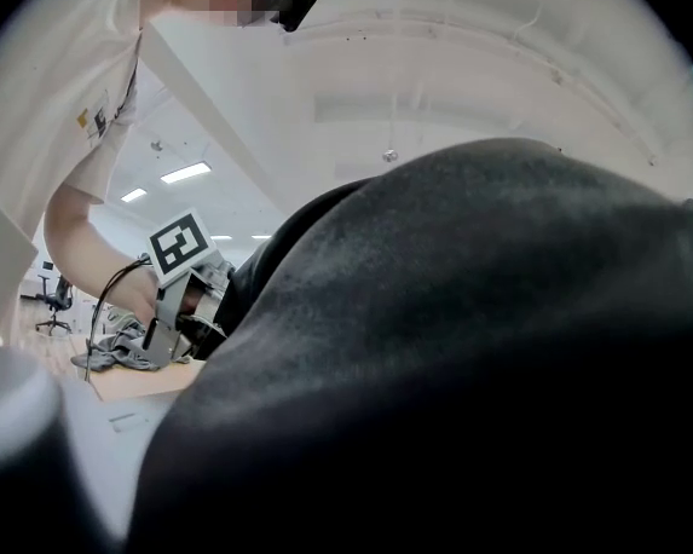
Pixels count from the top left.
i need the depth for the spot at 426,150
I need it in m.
2.49

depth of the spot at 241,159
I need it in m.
1.18

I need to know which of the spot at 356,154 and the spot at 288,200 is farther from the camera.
spot at 356,154

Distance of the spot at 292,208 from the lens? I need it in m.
2.00

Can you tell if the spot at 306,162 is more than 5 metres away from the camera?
nope

